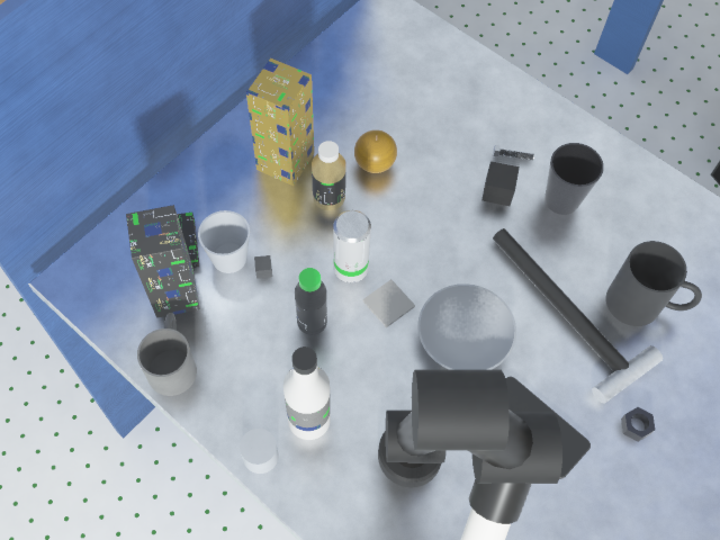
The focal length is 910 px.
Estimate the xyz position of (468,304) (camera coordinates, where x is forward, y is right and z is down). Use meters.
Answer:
(1.363, 0.161, 0.051)

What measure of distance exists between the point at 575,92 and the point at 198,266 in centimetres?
160.8

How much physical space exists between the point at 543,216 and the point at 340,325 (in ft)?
1.221

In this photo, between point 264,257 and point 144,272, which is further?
point 264,257

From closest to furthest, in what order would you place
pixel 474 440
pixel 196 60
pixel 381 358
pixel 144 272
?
pixel 474 440
pixel 144 272
pixel 381 358
pixel 196 60

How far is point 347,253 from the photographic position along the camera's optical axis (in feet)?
4.265

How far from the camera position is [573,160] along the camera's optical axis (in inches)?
55.90

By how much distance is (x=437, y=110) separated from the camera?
153.9 centimetres

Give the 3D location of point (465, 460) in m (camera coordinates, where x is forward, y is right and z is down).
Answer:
(1.264, 0.145, 0.263)

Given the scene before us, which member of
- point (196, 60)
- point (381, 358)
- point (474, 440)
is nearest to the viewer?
point (474, 440)

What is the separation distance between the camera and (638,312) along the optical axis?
52.15 inches

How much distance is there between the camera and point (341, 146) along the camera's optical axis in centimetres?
150.1

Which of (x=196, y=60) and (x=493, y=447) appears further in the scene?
(x=196, y=60)

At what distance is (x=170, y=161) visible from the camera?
1.548m

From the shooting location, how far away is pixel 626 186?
1478 mm

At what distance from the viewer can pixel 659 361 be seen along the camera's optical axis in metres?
1.323

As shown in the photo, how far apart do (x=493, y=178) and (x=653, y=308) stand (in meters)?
0.309

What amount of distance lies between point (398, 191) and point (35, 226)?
567 millimetres

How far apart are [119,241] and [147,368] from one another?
227 mm

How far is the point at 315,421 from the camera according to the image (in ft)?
3.949

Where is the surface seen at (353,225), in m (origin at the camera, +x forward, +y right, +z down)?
(1.278, -0.009, -0.062)

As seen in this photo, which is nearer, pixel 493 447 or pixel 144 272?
pixel 493 447

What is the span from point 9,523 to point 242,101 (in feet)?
3.830
